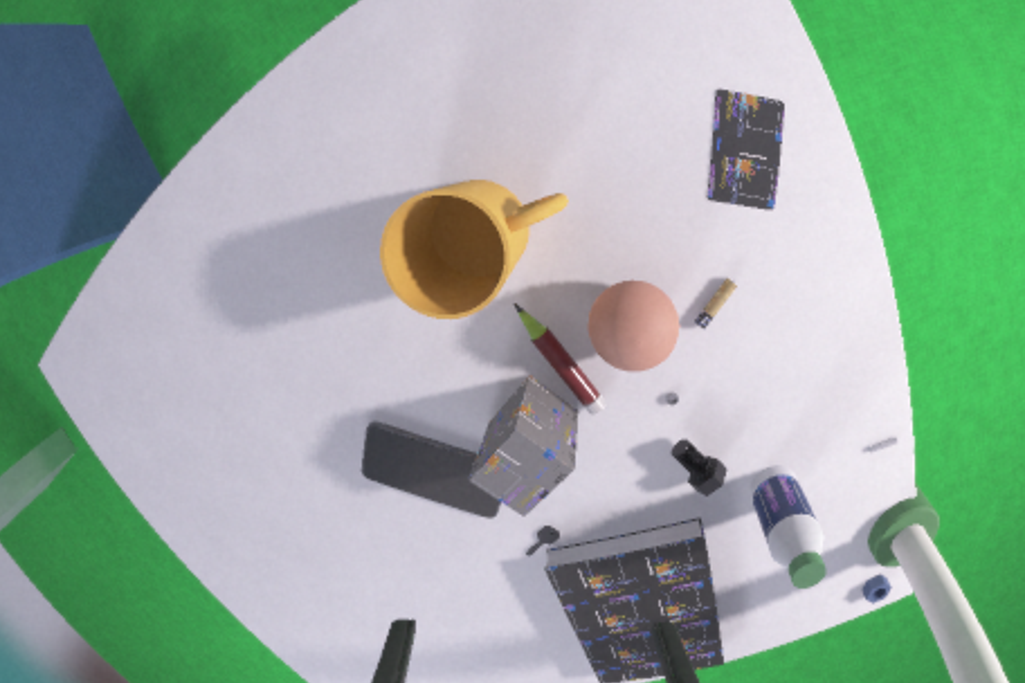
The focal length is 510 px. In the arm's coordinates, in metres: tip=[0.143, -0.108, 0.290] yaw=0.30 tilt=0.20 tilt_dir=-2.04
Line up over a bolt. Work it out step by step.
Bolt: at (700, 468)
Where the gripper would land: (574, 307)
Offset right in the image ≈ 0.123 m
Offset up in the image ≈ -0.124 m
Image right, in the arm's axes = (cos(yaw), sin(yaw)) = (cos(0.30), sin(0.30)) = (0.955, 0.296)
Image up, in the arm's axes = (-sin(yaw), cos(yaw)) = (-0.296, 0.955)
Move = offset right * image right + offset up * image up = 0.123 * (0.955, 0.296) + (-0.124) * (-0.296, 0.955) = (0.154, -0.082) m
Goal = tip + move = (0.143, -0.108) + (0.154, -0.082) = (0.297, -0.190) m
Distance to move = sqrt(0.154^2 + (-0.082)^2) = 0.174 m
Lined up already (within 0.02 m)? 0.174 >= 0.02, so no
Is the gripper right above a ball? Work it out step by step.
Ball: at (632, 326)
Where the gripper would land: (574, 307)
Offset right in the image ≈ 0.040 m
Offset up in the image ≈ 0.011 m (as if seen from straight overhead; perspective puts the point's pixel below the landing spot)
Image right, in the arm's axes = (cos(yaw), sin(yaw)) = (cos(0.30), sin(0.30)) = (0.955, 0.296)
Image up, in the arm's axes = (-sin(yaw), cos(yaw)) = (-0.296, 0.955)
Move = offset right * image right + offset up * image up = 0.040 * (0.955, 0.296) + 0.011 * (-0.296, 0.955) = (0.035, 0.022) m
Goal = tip + move = (0.143, -0.108) + (0.035, 0.022) = (0.178, -0.086) m
Distance to move = sqrt(0.035^2 + 0.022^2) = 0.041 m
Lined up (within 0.02 m)? 0.041 >= 0.02, so no
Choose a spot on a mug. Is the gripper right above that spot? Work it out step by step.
Mug: at (459, 246)
Where the gripper would land: (574, 307)
Offset right in the image ≈ -0.090 m
Offset up in the image ≈ 0.045 m
Image right, in the arm's axes = (cos(yaw), sin(yaw)) = (cos(0.30), sin(0.30)) = (0.955, 0.296)
Image up, in the arm's axes = (-sin(yaw), cos(yaw)) = (-0.296, 0.955)
Move = offset right * image right + offset up * image up = -0.090 * (0.955, 0.296) + 0.045 * (-0.296, 0.955) = (-0.099, 0.016) m
Goal = tip + move = (0.143, -0.108) + (-0.099, 0.016) = (0.044, -0.092) m
Distance to move = sqrt((-0.099)^2 + 0.016^2) = 0.100 m
Lined up (within 0.02 m)? 0.100 >= 0.02, so no
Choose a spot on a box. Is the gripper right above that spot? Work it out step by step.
Box: at (527, 448)
Where the gripper would land: (574, 307)
Offset right in the image ≈ -0.023 m
Offset up in the image ≈ -0.077 m
Image right, in the arm's axes = (cos(yaw), sin(yaw)) = (cos(0.30), sin(0.30)) = (0.955, 0.296)
Image up, in the arm's axes = (-sin(yaw), cos(yaw)) = (-0.296, 0.955)
Move = offset right * image right + offset up * image up = -0.023 * (0.955, 0.296) + (-0.077) * (-0.296, 0.955) = (0.001, -0.080) m
Goal = tip + move = (0.143, -0.108) + (0.001, -0.080) = (0.144, -0.188) m
Distance to move = sqrt(0.001^2 + (-0.080)^2) = 0.080 m
Lined up (within 0.02 m)? 0.080 >= 0.02, so no
